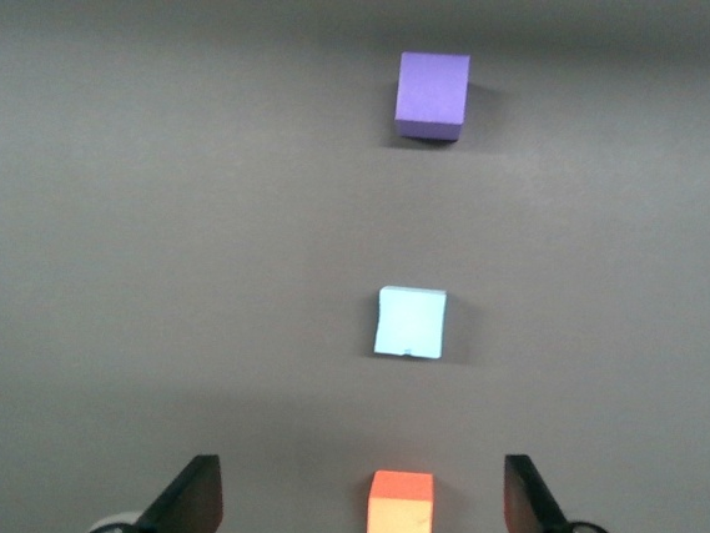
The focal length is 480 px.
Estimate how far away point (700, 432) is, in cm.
49.5
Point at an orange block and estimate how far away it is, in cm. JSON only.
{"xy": [402, 496], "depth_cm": 48.0}
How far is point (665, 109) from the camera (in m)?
0.475
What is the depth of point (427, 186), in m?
0.499
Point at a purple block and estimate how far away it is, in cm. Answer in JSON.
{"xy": [433, 80], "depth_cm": 43.6}
